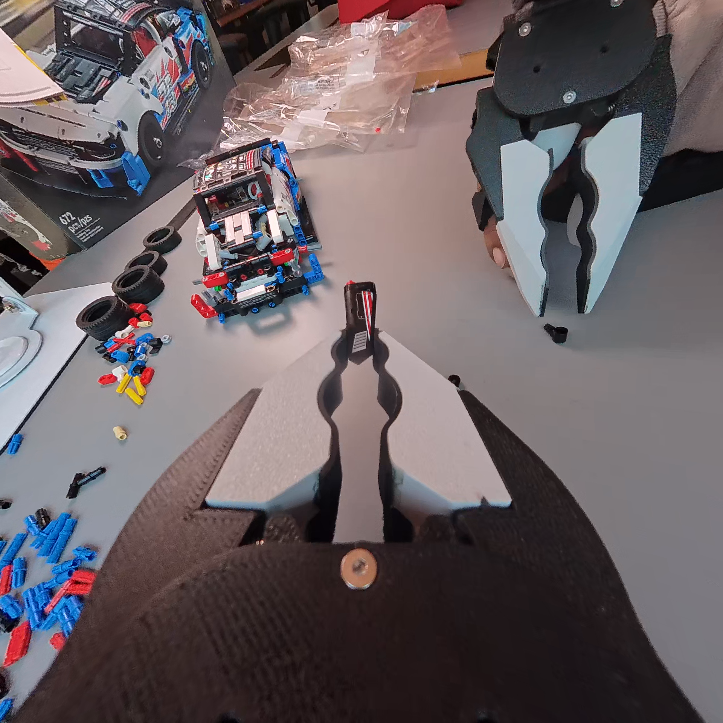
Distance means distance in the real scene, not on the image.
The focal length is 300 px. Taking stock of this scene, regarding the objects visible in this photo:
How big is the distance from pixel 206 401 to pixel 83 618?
197 mm

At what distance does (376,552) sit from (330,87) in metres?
0.57

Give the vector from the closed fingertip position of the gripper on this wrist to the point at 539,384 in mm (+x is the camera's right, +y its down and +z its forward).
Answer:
(107, 28, 30)

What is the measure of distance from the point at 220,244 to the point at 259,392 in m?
0.26

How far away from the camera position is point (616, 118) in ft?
0.52

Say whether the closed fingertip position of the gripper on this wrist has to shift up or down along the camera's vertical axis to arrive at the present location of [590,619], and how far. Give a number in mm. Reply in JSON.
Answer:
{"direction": "down", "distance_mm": 55}

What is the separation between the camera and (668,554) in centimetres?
12.8

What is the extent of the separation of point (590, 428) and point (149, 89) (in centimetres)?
66.4

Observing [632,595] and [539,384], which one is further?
[539,384]

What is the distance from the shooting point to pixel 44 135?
0.37m

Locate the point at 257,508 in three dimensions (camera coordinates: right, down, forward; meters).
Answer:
(-0.022, 0.031, 0.063)

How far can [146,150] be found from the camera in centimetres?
45.7

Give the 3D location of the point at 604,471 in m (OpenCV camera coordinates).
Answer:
(0.120, 0.054, 0.150)

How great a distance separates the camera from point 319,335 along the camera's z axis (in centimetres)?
24.5

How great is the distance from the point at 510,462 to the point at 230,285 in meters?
0.27

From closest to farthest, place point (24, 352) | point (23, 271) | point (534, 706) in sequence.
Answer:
point (534, 706) → point (24, 352) → point (23, 271)

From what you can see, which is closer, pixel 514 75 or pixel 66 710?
pixel 66 710

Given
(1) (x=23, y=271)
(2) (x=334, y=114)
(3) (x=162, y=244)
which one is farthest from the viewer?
(1) (x=23, y=271)

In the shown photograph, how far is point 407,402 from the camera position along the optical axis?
0.09 m

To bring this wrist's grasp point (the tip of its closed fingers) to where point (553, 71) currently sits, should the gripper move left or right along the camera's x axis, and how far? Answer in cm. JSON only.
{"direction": "right", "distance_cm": 10.1}

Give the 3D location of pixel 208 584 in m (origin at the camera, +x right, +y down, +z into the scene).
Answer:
(-0.024, 0.035, 0.048)

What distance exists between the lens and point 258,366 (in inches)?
9.41

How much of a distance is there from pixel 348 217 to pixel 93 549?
0.35 metres

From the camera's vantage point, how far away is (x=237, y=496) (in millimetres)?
65

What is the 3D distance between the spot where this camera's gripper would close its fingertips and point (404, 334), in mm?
81

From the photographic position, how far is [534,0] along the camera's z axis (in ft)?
0.51

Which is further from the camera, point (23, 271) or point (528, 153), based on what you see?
point (23, 271)
